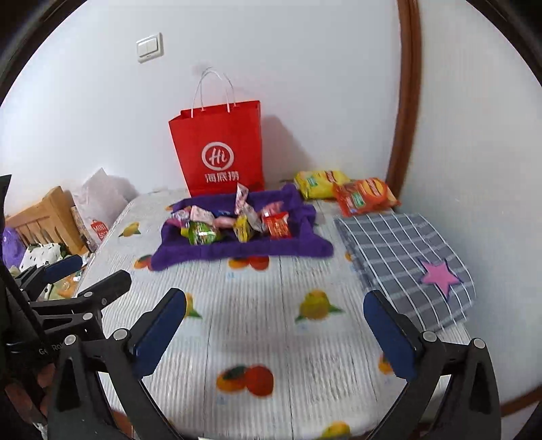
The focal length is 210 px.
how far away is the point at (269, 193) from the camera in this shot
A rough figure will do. 57 cm
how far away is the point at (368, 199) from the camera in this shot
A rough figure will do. 52 cm
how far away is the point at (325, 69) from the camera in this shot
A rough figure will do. 46 cm
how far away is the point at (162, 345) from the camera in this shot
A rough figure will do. 8 cm
